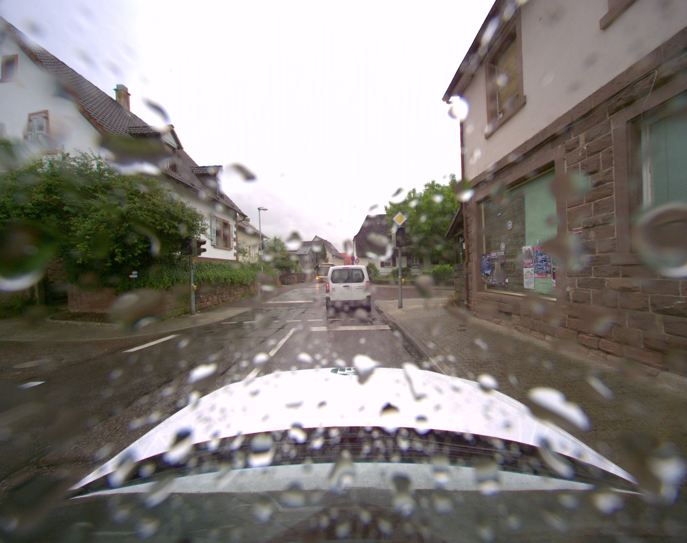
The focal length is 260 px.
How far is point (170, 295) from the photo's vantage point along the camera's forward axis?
9.47m

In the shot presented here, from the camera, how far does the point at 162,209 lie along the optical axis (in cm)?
799

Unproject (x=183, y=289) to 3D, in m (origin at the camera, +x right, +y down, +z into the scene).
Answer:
(-6.58, 0.75, 10.27)

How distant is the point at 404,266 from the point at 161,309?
29.0 metres

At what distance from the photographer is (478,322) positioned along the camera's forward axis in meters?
6.28

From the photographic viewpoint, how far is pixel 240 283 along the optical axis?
15.7m

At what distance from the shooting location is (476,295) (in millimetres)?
7018

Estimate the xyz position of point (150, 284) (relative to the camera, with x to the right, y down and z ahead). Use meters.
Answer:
(-6.74, 0.48, 8.78)

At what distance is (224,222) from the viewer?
18.3 m

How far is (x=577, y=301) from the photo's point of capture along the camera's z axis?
3.92 meters

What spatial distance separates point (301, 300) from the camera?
14.7 meters

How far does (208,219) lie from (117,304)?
418cm

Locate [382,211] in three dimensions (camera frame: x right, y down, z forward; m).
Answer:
(1.38, -2.31, 10.31)

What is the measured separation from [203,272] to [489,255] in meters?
11.5

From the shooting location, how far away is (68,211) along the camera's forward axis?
293 inches

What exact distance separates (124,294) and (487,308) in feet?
37.0

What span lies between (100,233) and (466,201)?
10422 mm

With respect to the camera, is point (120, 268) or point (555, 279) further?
point (120, 268)

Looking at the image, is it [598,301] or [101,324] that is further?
[101,324]

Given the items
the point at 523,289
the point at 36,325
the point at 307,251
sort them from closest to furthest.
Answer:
the point at 523,289 → the point at 36,325 → the point at 307,251

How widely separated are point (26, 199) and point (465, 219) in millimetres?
11985

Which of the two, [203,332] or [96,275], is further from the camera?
[203,332]

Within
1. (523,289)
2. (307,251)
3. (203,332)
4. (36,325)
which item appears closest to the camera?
(523,289)
